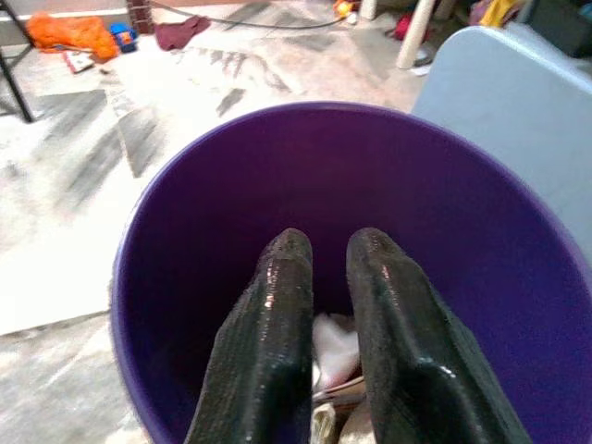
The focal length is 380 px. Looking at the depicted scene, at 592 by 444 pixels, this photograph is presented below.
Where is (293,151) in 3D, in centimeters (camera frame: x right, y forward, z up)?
(-0.1, 31.2, 5.5)

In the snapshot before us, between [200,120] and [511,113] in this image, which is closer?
[511,113]

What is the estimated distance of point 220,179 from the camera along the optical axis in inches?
11.19

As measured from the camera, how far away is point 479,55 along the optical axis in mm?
330

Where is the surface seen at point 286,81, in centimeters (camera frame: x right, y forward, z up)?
(-2.9, 129.0, 46.6)

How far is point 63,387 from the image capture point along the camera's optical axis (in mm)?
669

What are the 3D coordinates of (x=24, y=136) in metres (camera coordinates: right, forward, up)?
(-0.737, 1.023, 0.220)

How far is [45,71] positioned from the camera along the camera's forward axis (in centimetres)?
119.7

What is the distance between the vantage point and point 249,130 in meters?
0.282

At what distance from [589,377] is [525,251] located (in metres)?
0.094

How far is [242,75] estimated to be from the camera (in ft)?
4.219

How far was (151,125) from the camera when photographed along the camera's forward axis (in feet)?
3.592

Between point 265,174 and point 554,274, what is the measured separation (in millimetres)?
222

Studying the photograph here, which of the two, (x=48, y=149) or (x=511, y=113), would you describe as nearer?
(x=511, y=113)

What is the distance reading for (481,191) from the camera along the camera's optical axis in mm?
298

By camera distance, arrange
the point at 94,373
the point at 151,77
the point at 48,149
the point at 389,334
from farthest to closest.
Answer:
the point at 151,77 → the point at 48,149 → the point at 94,373 → the point at 389,334

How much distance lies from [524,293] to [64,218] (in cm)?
93.6

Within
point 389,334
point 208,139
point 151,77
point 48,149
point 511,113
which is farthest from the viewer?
point 151,77

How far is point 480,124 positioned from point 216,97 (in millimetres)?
1000

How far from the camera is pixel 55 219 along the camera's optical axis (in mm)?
877

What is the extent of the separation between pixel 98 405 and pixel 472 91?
29.34 inches

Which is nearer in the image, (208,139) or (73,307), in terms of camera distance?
(208,139)

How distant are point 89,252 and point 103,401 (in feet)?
1.070
